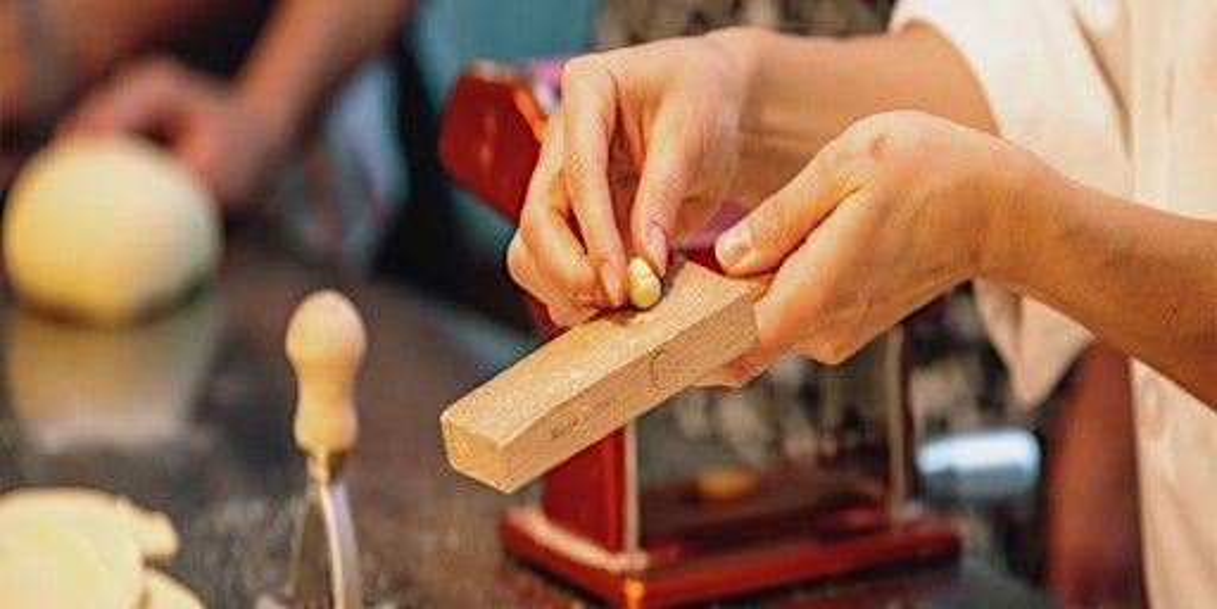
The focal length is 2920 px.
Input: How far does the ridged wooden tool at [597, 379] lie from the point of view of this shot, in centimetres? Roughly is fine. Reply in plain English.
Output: The camera is separated from the ridged wooden tool at [597, 379] by 113 cm.
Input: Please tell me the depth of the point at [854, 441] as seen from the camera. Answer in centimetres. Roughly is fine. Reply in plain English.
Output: The camera sees the point at [854, 441] at a depth of 152 cm.
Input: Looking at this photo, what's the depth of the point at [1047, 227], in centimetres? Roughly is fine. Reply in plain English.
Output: The point at [1047, 227] lies at roughly 119 cm from the camera.
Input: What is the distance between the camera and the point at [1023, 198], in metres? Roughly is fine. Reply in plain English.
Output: In camera coordinates, the point at [1023, 198] has a depth of 1.18 m.
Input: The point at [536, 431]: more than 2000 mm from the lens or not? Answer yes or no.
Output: No
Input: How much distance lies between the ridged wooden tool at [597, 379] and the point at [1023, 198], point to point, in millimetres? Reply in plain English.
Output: The distance of the ridged wooden tool at [597, 379] from the point at [1023, 198] is about 193 mm.
